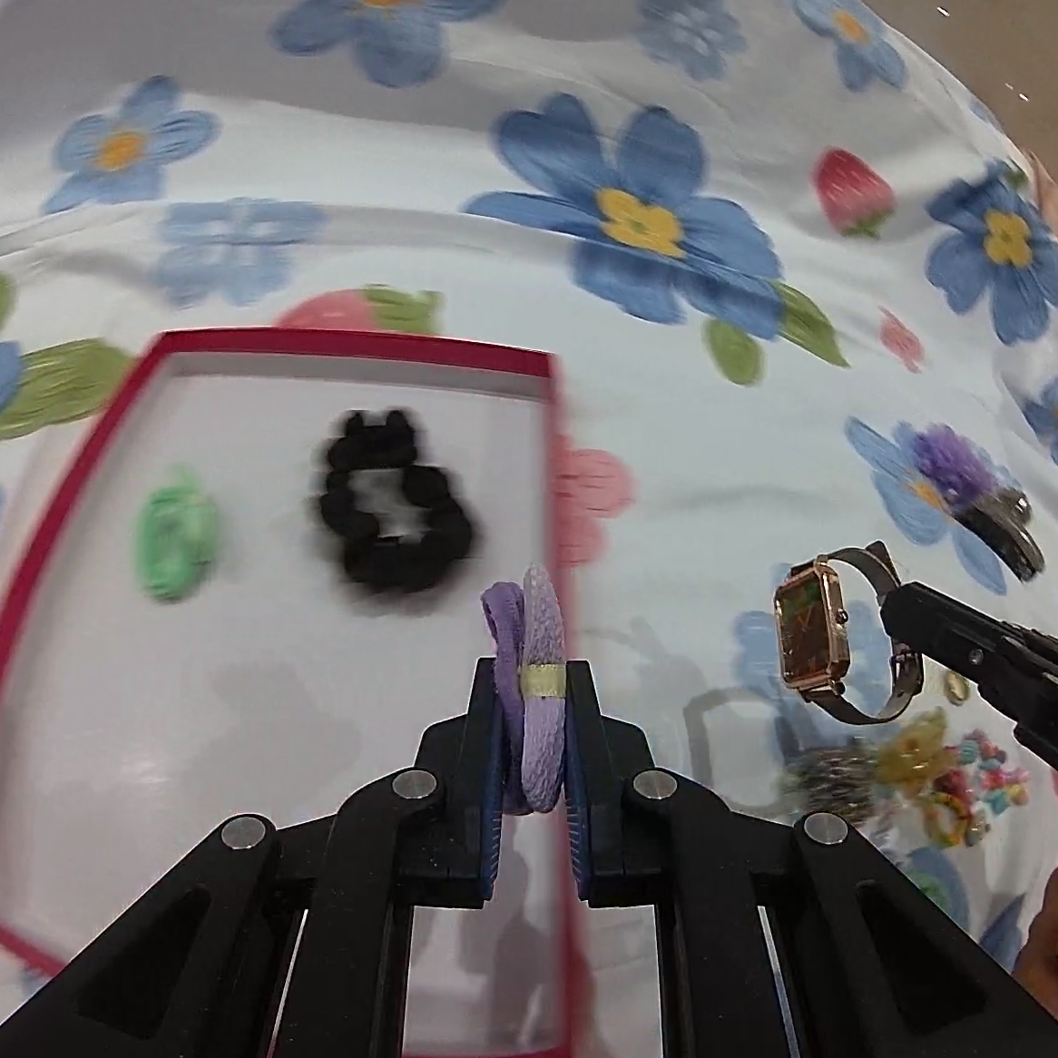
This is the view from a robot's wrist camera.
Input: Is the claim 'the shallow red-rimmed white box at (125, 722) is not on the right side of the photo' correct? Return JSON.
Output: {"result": "yes"}
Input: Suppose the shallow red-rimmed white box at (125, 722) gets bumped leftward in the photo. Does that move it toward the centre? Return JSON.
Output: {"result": "no"}
